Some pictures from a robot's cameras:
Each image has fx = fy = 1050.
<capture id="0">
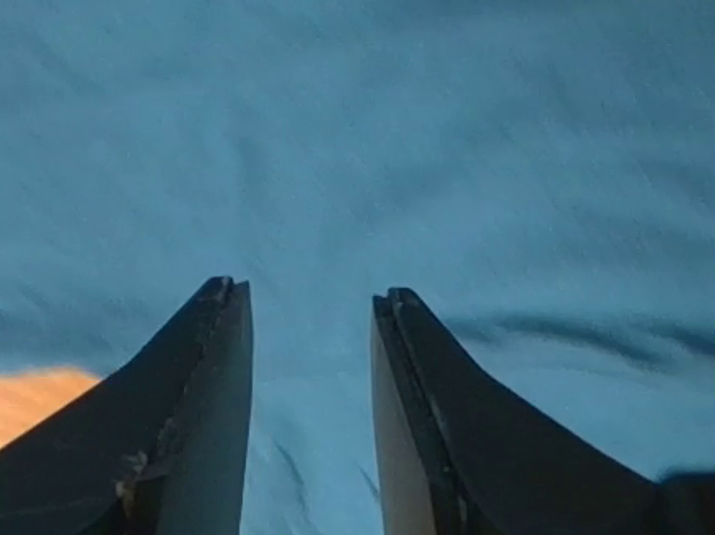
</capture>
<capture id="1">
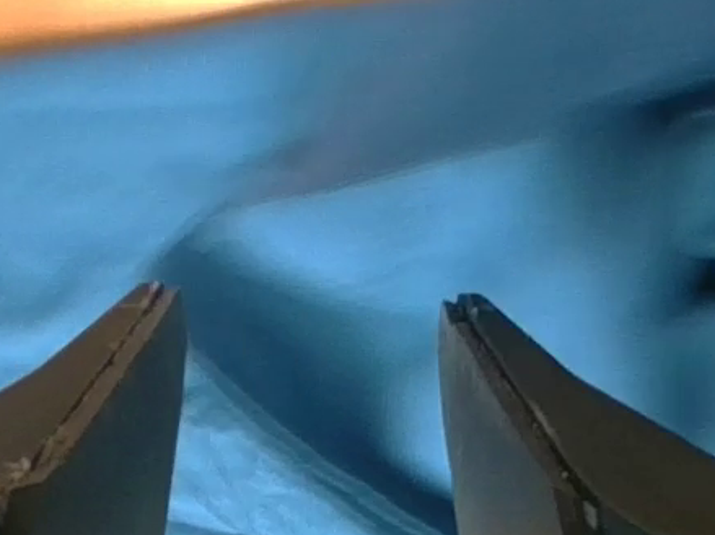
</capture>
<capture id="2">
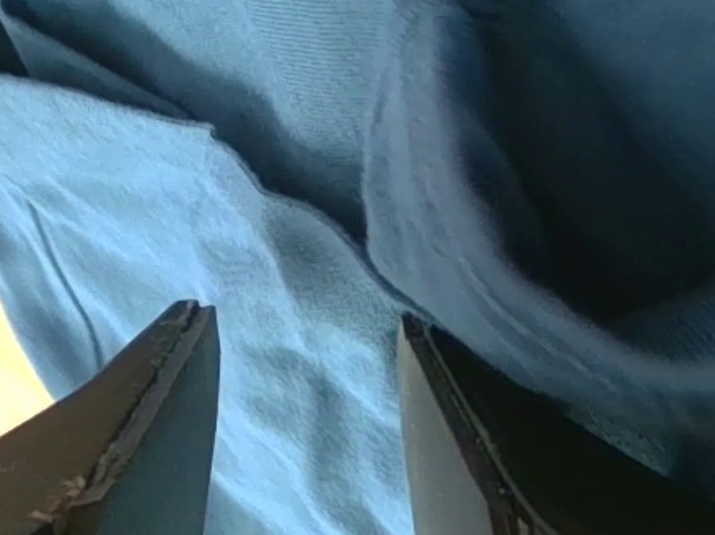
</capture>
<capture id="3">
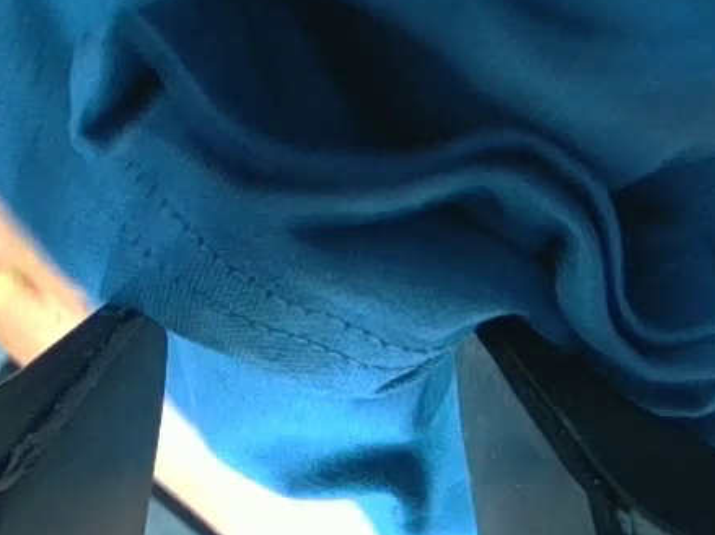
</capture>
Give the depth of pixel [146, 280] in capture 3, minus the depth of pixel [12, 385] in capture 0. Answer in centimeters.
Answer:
-26.1 cm
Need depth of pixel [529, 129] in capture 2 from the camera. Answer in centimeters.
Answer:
about 11.0 cm
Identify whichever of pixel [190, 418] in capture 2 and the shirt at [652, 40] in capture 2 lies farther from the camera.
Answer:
pixel [190, 418] in capture 2
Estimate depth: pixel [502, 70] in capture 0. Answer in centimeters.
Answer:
about 18.8 cm
